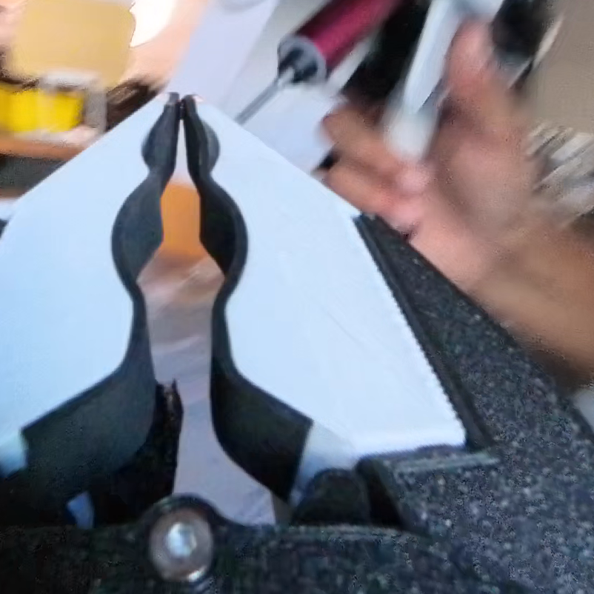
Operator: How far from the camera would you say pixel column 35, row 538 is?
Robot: Somewhere near 2.2 inches.
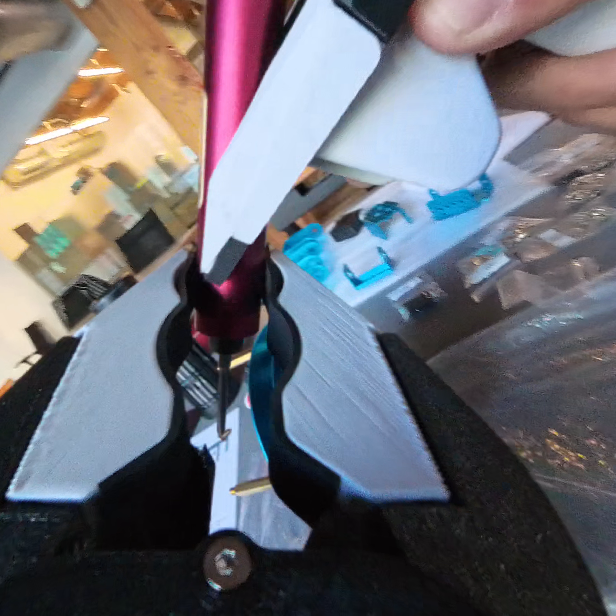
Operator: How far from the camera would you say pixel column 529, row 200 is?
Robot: Somewhere near 15.8 inches.
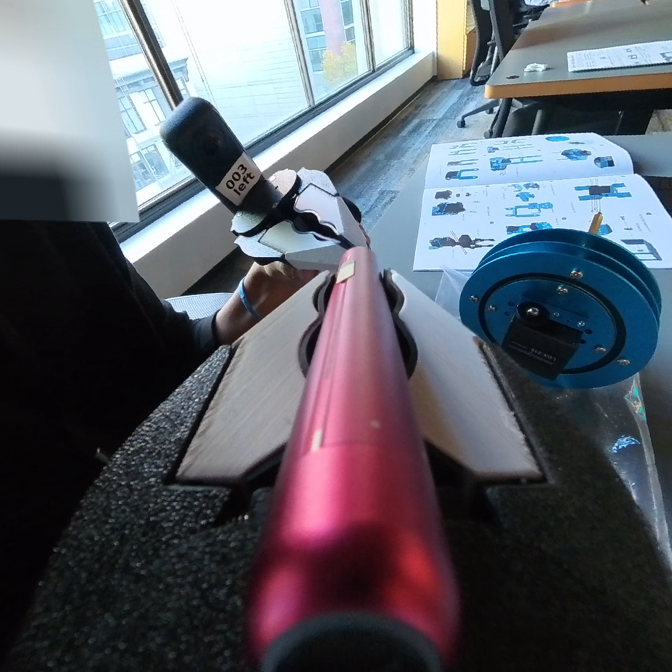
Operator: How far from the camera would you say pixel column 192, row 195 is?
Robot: Somewhere near 74.9 inches.
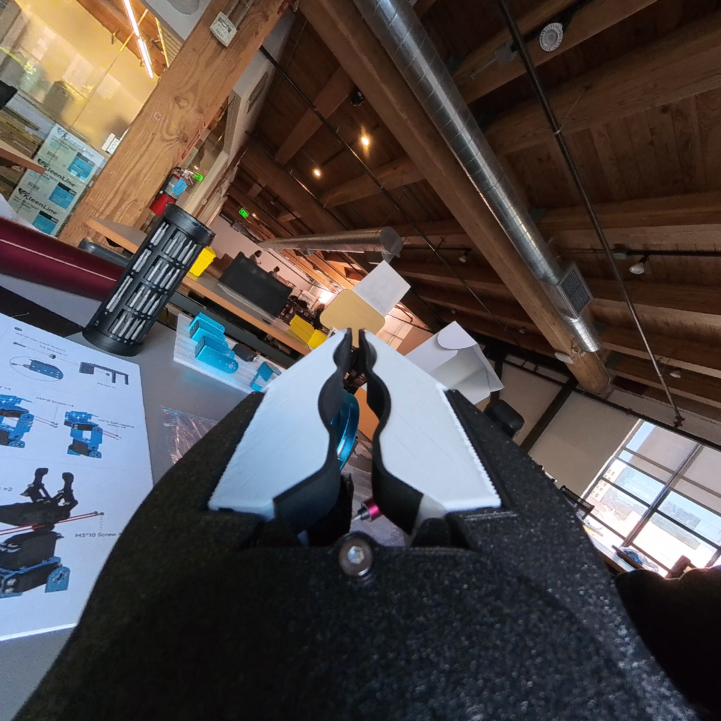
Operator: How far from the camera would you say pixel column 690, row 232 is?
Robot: Somewhere near 93.9 inches.
